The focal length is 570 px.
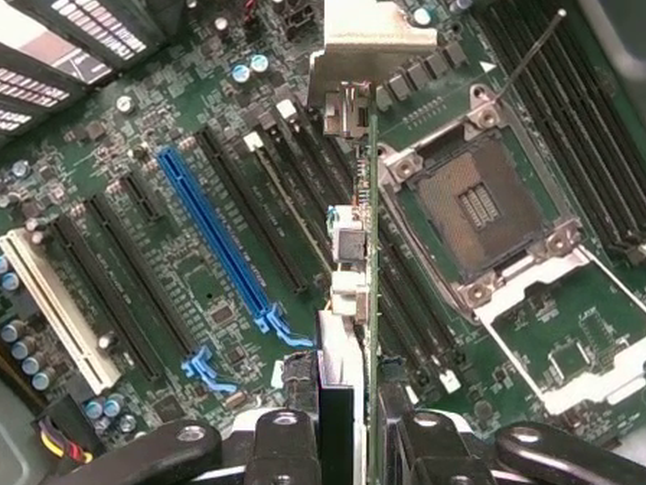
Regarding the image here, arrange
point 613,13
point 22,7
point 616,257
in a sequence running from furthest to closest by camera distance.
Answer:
1. point 616,257
2. point 613,13
3. point 22,7

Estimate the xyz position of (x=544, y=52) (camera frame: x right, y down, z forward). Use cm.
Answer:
(10.7, -9.2, 27.1)

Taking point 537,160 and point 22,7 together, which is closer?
point 22,7

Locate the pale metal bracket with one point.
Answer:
[364, 25]

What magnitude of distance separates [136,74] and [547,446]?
23.8 centimetres

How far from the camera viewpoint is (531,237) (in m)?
0.280

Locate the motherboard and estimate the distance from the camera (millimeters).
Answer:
[142,233], 272 millimeters

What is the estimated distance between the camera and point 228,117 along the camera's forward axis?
0.268m

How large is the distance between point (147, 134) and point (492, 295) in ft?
0.599

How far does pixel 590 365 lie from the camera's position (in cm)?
29.2

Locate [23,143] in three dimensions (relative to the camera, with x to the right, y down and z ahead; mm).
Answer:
(-143, -47, 265)

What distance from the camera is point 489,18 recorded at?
0.268 meters

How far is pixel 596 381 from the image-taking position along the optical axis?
0.794 feet

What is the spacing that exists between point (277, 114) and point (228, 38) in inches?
1.70

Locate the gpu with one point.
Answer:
(349, 290)

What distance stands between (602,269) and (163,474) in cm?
22.7

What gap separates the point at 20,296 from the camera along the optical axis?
26.9cm

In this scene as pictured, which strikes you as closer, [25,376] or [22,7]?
[22,7]

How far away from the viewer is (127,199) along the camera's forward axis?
27.0cm

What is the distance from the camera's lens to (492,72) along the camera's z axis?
0.273 metres
